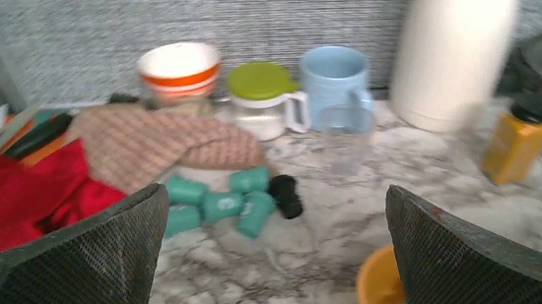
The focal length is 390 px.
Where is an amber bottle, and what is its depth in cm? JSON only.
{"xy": [523, 130], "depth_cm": 41.0}
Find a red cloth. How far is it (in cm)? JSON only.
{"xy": [16, 203], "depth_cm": 42.1}
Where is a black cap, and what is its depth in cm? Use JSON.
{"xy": [532, 107], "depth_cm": 40.3}
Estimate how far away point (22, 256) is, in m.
0.081
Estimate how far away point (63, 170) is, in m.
0.451
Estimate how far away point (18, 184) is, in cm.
43.8
